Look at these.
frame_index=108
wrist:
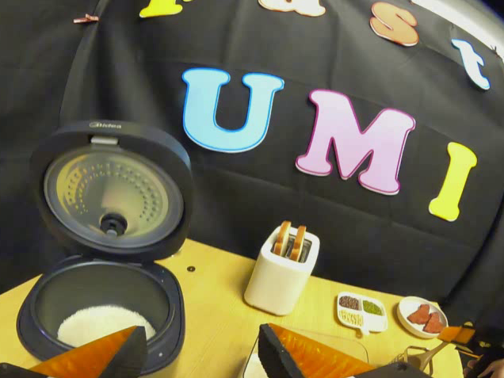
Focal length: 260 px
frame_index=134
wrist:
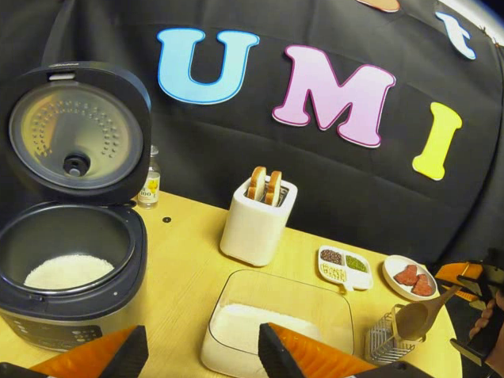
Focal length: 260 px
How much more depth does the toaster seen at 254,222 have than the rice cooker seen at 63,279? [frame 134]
The distance from the camera to the toaster seen at 254,222 exceeds that to the rice cooker seen at 63,279 by 22.5 cm.
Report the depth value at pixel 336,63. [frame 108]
The camera's distance to pixel 336,63 comes out to 68.4 cm.
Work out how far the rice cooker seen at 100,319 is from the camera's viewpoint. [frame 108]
The rice cooker seen at 100,319 sits 30.8 cm from the camera.
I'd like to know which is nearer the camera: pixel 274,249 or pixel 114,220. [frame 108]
From the camera's viewpoint, the closer of pixel 274,249 and pixel 114,220 is pixel 114,220.
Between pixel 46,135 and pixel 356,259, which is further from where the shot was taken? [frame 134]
Of pixel 356,259 and pixel 46,135, the camera is farther from pixel 356,259.
